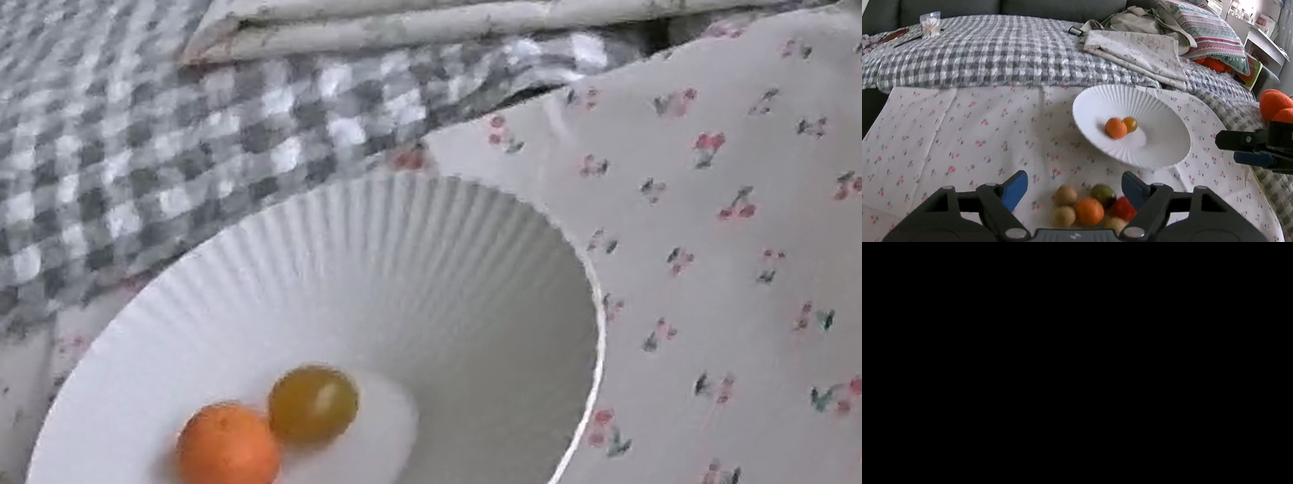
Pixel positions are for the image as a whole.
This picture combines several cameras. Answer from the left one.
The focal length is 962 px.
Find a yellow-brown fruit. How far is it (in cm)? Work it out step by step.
Pixel: (311, 399)
Endpoints: (266, 408), (358, 408)
Apparent size = 358 − 266 = 92 px
Physical size ≈ 3.3 cm
Distance = focal length × physical size ÷ apparent size = 962 × 3.3 ÷ 92 = 34.5 cm
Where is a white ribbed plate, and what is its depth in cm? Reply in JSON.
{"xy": [447, 317], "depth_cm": 34.9}
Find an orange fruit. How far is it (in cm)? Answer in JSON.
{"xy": [229, 454], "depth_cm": 33.0}
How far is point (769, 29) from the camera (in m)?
0.37
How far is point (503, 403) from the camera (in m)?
0.31
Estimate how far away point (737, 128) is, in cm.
35.5
